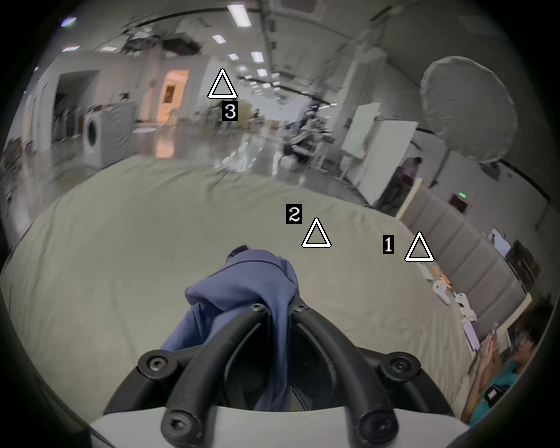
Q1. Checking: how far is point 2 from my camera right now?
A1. Roughly 0.60 metres

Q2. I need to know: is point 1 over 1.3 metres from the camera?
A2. No

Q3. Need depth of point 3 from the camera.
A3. Roughly 4.72 metres

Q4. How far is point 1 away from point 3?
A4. Roughly 7.63 metres

